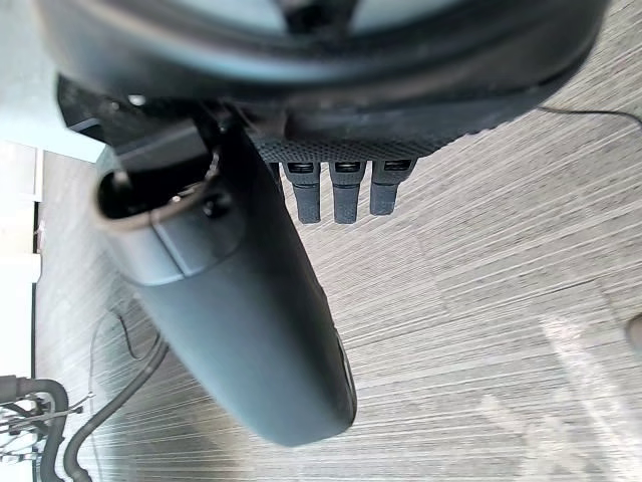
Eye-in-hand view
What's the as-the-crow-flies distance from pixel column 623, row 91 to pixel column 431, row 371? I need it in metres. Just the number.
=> 0.577
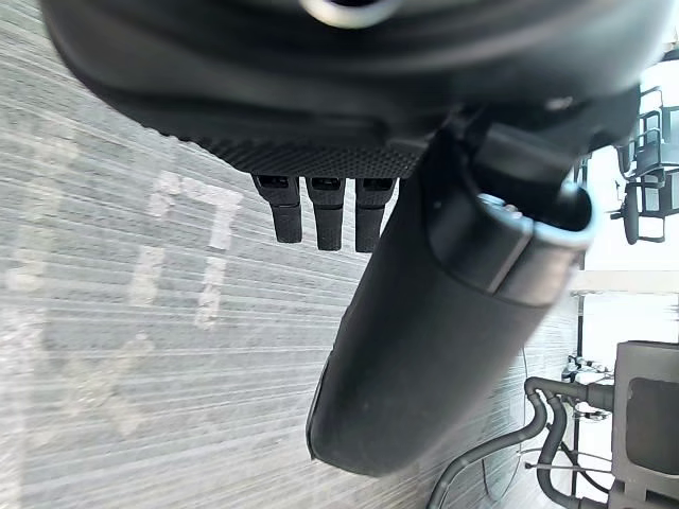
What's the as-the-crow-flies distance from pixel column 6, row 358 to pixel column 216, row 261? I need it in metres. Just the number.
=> 0.331
